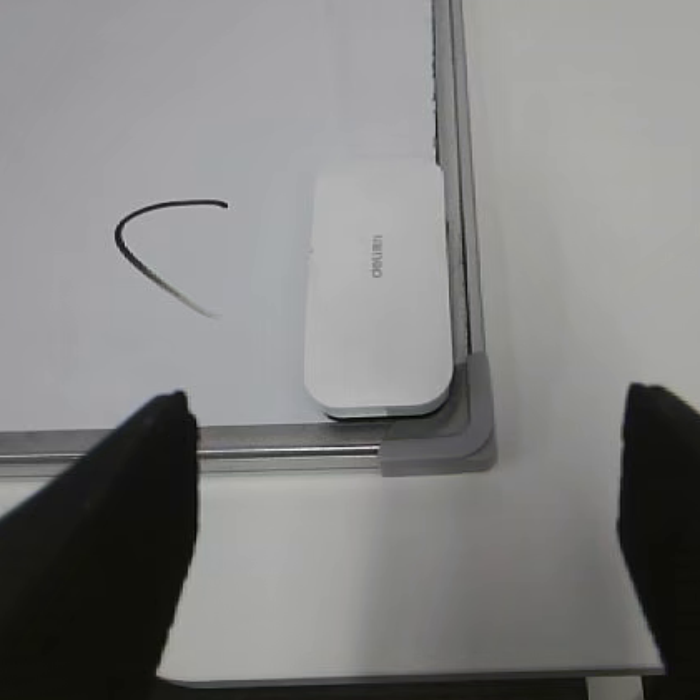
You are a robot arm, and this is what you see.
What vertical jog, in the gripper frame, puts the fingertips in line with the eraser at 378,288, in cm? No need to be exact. 9 cm down.
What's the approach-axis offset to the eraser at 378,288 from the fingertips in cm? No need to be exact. About 24 cm.
